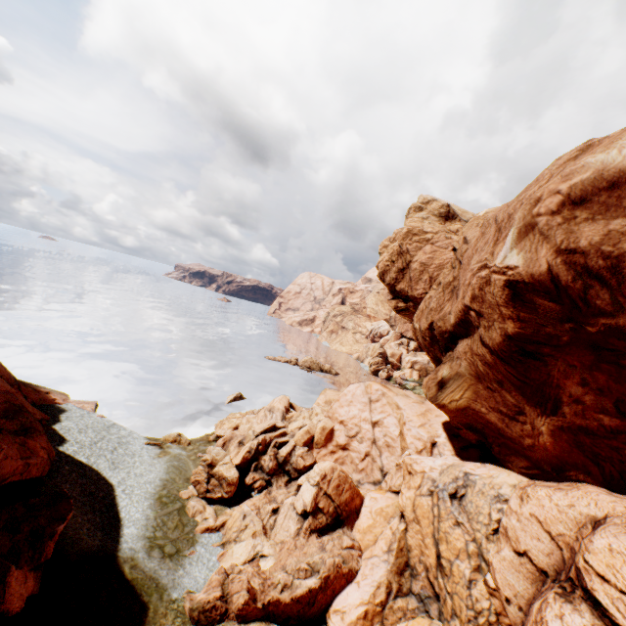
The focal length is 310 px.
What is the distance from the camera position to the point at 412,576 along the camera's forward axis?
16.6 m

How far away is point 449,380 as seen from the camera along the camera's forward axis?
16984 millimetres

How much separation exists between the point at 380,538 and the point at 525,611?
311 inches

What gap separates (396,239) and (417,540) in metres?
50.4

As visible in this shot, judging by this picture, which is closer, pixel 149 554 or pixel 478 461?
pixel 149 554

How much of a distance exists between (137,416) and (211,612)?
22.5 m

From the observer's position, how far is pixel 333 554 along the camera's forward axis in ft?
55.9

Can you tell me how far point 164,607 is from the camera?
14.1 meters

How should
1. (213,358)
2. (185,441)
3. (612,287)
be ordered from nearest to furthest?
(612,287) < (185,441) < (213,358)

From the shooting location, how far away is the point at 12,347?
1590 inches

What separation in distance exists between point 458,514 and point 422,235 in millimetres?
44616

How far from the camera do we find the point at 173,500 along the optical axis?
20906 millimetres

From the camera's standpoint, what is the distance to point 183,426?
106 ft

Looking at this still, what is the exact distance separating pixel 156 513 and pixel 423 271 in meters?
44.7

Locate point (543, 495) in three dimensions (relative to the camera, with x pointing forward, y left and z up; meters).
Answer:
(12.84, -9.45, -7.49)

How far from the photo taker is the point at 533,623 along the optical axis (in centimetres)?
1005

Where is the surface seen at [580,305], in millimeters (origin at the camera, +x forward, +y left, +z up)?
(10758, -9195, 252)

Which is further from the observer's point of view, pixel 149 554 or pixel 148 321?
pixel 148 321

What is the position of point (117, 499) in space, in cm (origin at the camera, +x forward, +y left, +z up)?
(1941, 1210, -1155)

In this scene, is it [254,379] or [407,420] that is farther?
[254,379]

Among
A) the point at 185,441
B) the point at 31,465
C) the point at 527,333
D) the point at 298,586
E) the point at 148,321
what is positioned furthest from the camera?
the point at 148,321

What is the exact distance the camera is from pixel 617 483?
41.0 ft

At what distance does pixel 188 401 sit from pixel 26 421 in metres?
19.2
